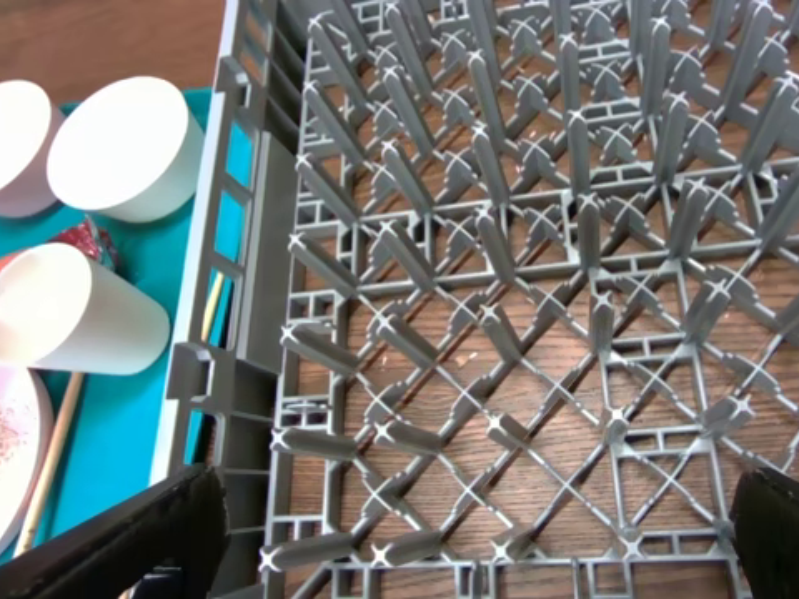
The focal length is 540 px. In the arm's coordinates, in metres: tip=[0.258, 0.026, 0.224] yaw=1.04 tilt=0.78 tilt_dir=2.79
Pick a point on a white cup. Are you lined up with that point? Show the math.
White cup: pixel (69, 318)
Spot straight below the gripper: (552, 491)
Error right in the picture ≈ -0.272 m
Error up in the picture ≈ 0.092 m
Picture right, in the arm's axes = (cos(yaw), sin(yaw)) = (cos(1.04), sin(1.04)) = (0.506, 0.862)
Picture up, in the arm's axes = (-sin(yaw), cos(yaw)) = (-0.862, 0.506)
Move = error right * picture right + error up * picture up = -0.272 * (0.506, 0.862) + 0.092 * (-0.862, 0.506) = (-0.217, -0.188) m
Target = tip + move = (0.258, 0.026) + (-0.217, -0.188) = (0.041, -0.162) m
Distance to move = sqrt((-0.217)^2 + (-0.188)^2) = 0.287 m
Lined up (within 0.02 m)? 0.287 >= 0.02, so no
